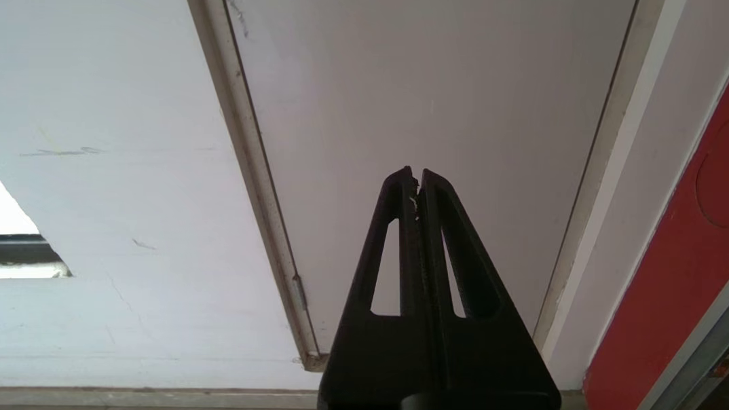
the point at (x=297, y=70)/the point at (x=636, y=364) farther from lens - The point at (x=636, y=364)
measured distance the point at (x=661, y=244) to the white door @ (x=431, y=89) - 44.3 cm
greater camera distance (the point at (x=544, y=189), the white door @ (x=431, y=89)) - The point at (x=544, y=189)
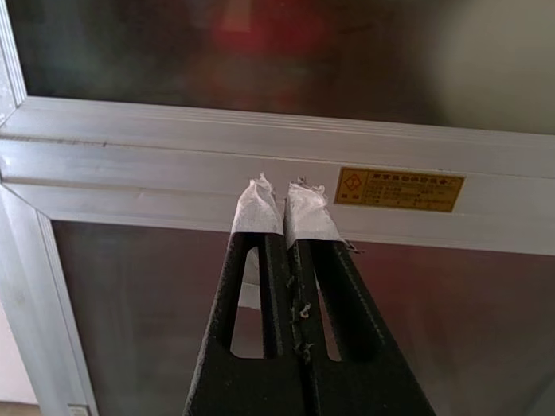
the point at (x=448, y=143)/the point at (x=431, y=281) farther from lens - The point at (x=431, y=281)
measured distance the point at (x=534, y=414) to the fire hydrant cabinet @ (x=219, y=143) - 45.6 cm
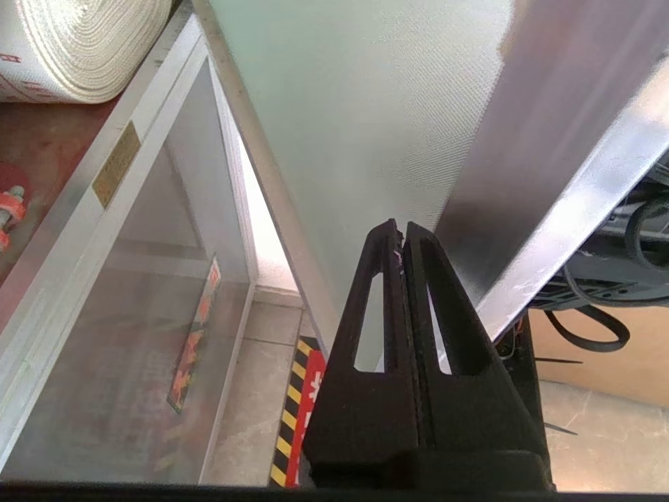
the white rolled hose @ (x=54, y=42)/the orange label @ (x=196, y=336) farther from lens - The orange label
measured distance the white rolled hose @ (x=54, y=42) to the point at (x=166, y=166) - 20.4 cm
